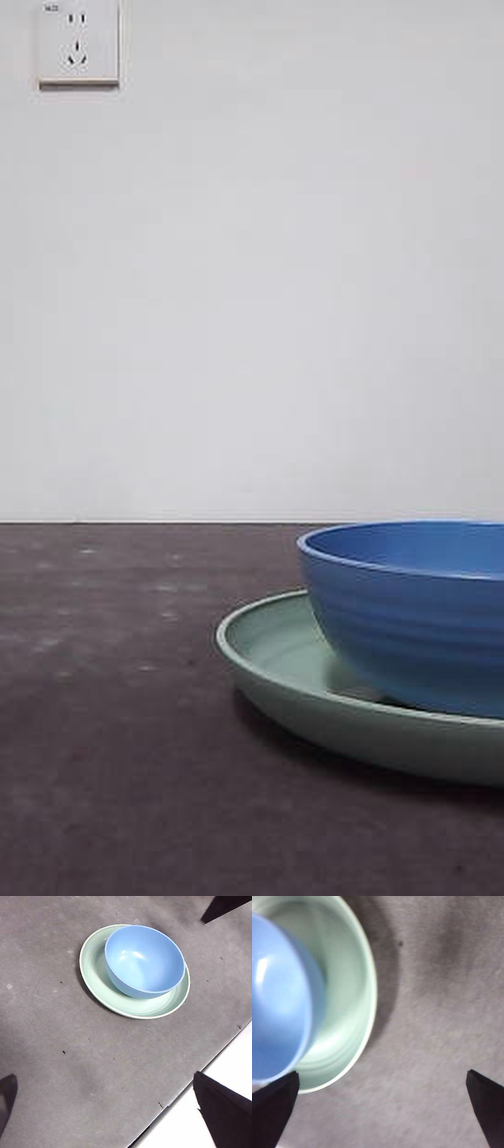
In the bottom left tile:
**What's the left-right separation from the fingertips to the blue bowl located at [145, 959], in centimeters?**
Right by 7.1 cm

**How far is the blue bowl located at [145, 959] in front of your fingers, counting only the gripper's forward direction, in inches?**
Roughly 13.8 in

